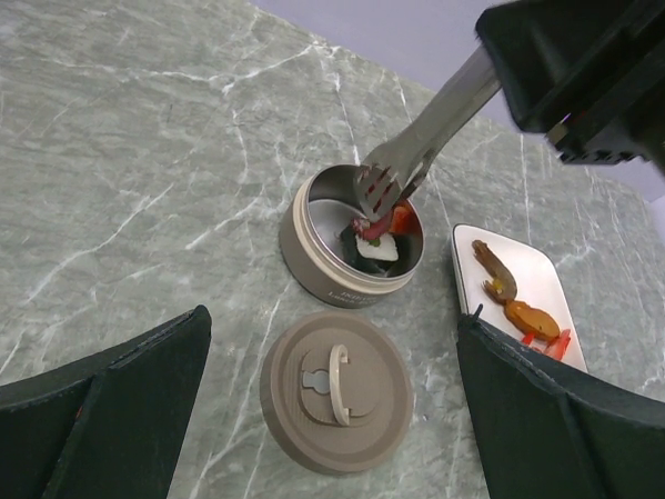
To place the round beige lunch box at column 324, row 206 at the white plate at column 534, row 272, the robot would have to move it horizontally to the right in the image.
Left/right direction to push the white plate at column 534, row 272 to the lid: left.
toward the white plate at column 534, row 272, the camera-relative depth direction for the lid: farther
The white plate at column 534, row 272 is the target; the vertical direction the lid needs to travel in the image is up.
